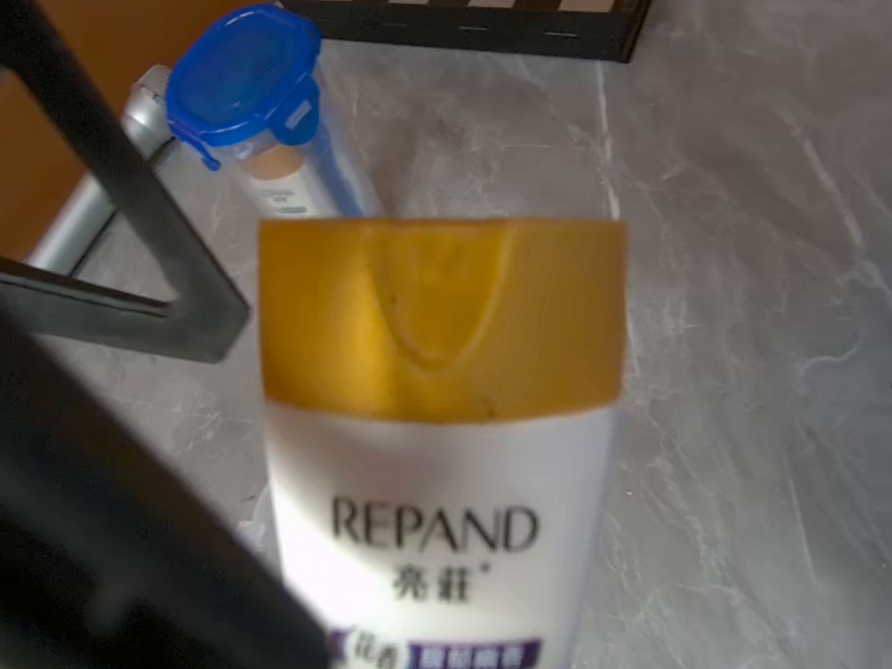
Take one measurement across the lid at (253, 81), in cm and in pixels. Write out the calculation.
Actual size ≈ 8.4 cm
Edges: (167, 107), (316, 63)
Apparent size = √((316 - 167)² + (107 - 63)²) = 155 px
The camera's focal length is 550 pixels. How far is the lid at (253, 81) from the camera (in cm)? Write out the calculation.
Distance = focal length × actual size / apparent size = 550 × 8.4 / 155 = 29.8 cm
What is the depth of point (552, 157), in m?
0.393
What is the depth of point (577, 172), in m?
0.383
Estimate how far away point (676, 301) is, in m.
0.330
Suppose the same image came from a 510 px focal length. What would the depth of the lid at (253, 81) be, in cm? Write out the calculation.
Distance = focal length × actual size / apparent size = 510 × 8.4 / 155 = 27.6 cm
